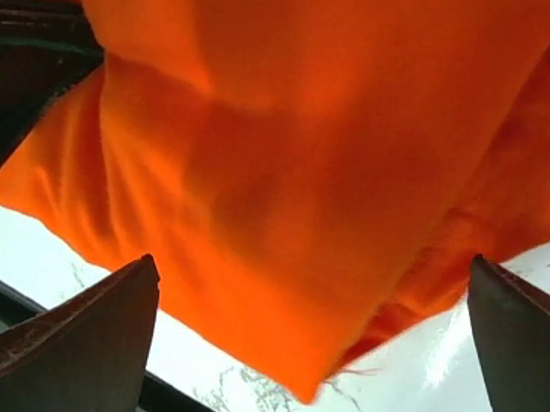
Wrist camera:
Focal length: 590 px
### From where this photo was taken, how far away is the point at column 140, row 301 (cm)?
13.8 centimetres or so.

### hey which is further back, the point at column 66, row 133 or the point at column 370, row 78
The more distant is the point at column 66, row 133.

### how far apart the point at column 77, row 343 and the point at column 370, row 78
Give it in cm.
Somewhere around 7.9 centimetres.

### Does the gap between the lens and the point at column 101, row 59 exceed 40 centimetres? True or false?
false

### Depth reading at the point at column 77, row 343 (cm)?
Close to 10.4 centimetres.

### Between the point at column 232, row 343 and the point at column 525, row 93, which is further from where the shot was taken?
The farther one is the point at column 232, row 343.

